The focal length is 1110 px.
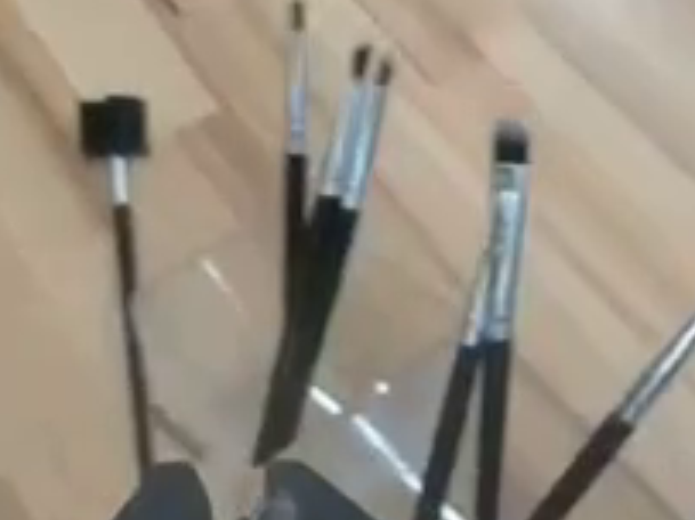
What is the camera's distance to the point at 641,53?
44.5 centimetres

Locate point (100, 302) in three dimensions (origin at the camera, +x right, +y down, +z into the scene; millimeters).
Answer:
(-82, 14, 364)

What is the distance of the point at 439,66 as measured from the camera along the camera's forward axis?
0.434 meters

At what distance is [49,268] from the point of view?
0.369 m

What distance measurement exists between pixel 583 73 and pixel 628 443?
14.8 cm

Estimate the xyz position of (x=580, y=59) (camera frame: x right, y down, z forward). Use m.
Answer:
(0.082, -0.073, 0.441)

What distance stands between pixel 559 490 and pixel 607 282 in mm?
77

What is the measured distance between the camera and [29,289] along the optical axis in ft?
1.195

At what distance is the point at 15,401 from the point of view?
340mm

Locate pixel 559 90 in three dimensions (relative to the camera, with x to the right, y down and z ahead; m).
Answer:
(0.074, -0.061, 0.432)

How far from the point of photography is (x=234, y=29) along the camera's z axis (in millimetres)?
437

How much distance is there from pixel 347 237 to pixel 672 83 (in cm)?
19.6

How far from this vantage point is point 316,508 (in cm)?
9.5

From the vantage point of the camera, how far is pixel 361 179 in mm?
289

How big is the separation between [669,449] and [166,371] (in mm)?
154

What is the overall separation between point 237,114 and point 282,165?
29 mm

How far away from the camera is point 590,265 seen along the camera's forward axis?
0.390 meters
